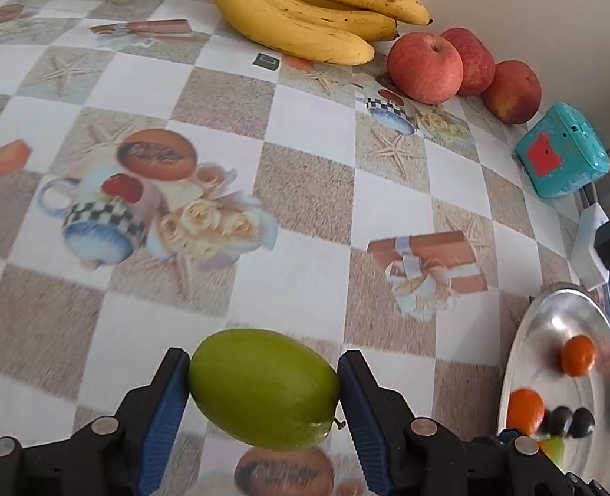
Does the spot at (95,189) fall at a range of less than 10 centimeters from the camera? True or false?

False

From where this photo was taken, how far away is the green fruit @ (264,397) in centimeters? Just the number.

9.0

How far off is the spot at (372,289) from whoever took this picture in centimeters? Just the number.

21.8

